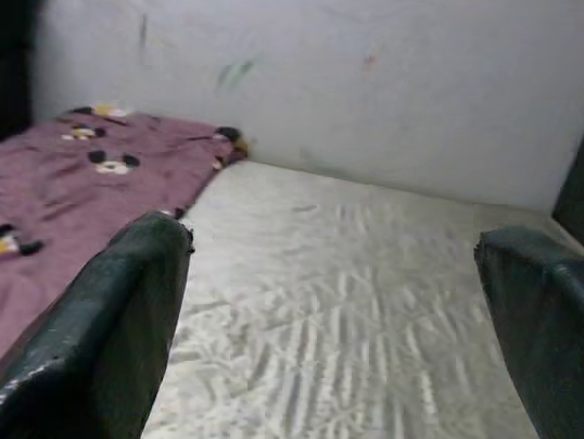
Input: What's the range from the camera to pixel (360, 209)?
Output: ~123.7 centimeters.
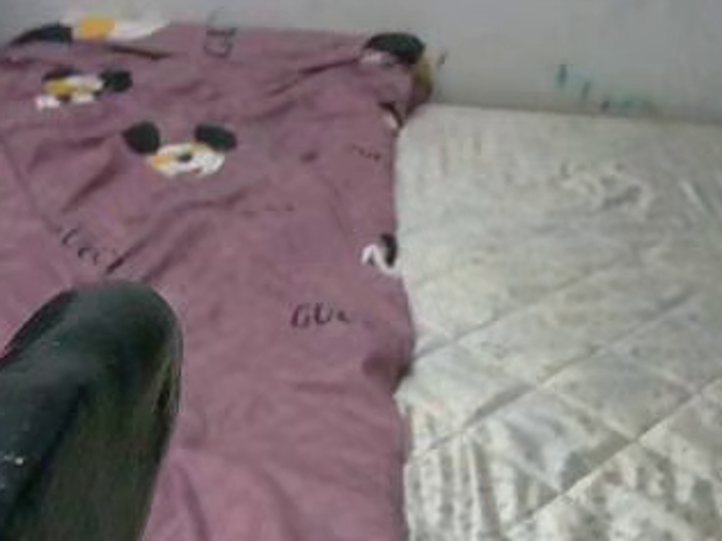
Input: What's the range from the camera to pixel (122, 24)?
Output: ~131.4 centimeters.
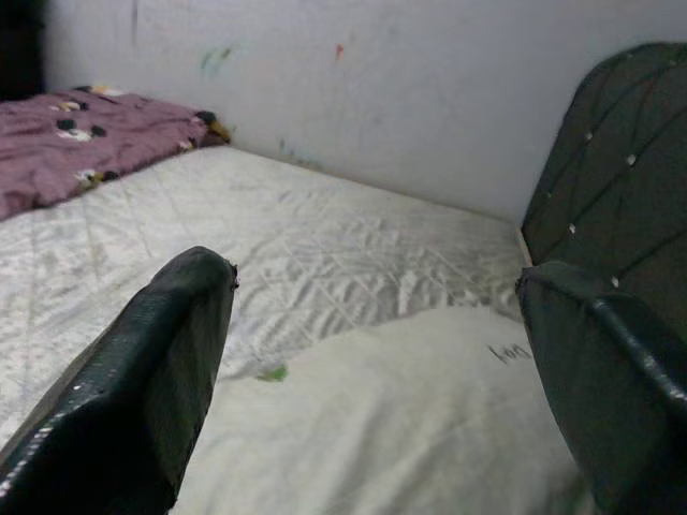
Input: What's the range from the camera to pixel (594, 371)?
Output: ~7.3 centimeters.
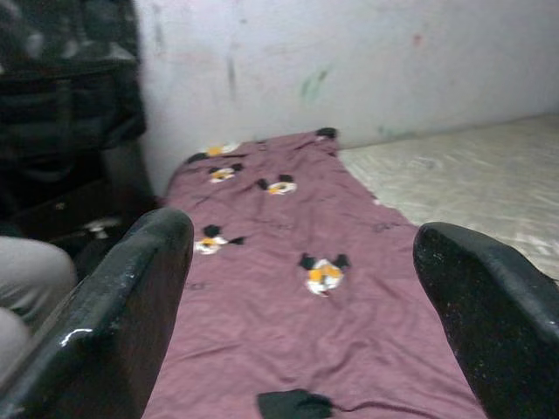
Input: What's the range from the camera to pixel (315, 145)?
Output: ~130.3 centimeters.
